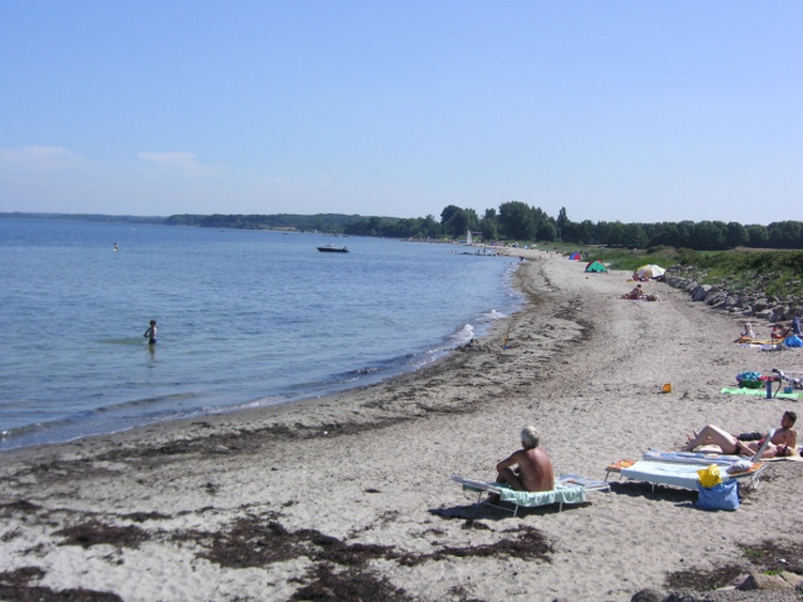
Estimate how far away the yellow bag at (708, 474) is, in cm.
917.2
